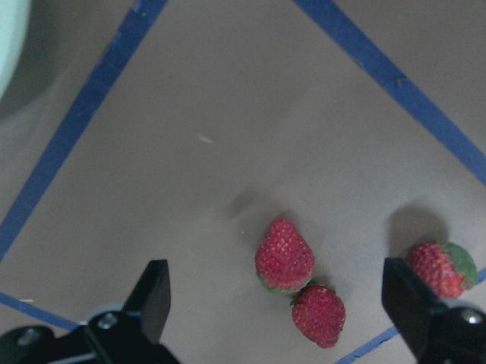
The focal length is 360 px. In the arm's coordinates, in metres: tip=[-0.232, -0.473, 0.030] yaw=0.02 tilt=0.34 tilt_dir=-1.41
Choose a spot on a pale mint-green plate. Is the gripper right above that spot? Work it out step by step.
Pale mint-green plate: pixel (9, 20)
Going straight down, the gripper lands at: (269, 230)
Error right in the picture: about -0.090 m
Error up in the picture: about 0.102 m
Picture right, in the arm's axes = (cos(yaw), sin(yaw)) = (cos(0.02), sin(0.02)) = (1.000, 0.020)
Picture up, in the arm's axes = (-sin(yaw), cos(yaw)) = (-0.020, 1.000)
Move = error right * picture right + error up * picture up = -0.090 * (1.000, 0.020) + 0.102 * (-0.020, 1.000) = (-0.092, 0.100) m
Target = tip + move = (-0.232, -0.473) + (-0.092, 0.100) = (-0.324, -0.373) m
Length of the move = sqrt((-0.092)^2 + 0.100^2) = 0.136 m
Lined up (within 0.02 m)? 0.136 >= 0.02, so no
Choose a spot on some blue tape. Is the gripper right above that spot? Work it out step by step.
Blue tape: pixel (142, 15)
Going straight down, the gripper lands at: (269, 230)
Error right in the picture: about -0.050 m
Error up in the picture: about 0.100 m
Picture right, in the arm's axes = (cos(yaw), sin(yaw)) = (cos(0.02), sin(0.02)) = (1.000, 0.020)
Picture up, in the arm's axes = (-sin(yaw), cos(yaw)) = (-0.020, 1.000)
Move = error right * picture right + error up * picture up = -0.050 * (1.000, 0.020) + 0.100 * (-0.020, 1.000) = (-0.052, 0.099) m
Target = tip + move = (-0.232, -0.473) + (-0.052, 0.099) = (-0.284, -0.374) m
Length of the move = sqrt((-0.052)^2 + 0.099^2) = 0.112 m
Lined up (within 0.02 m)? 0.112 >= 0.02, so no
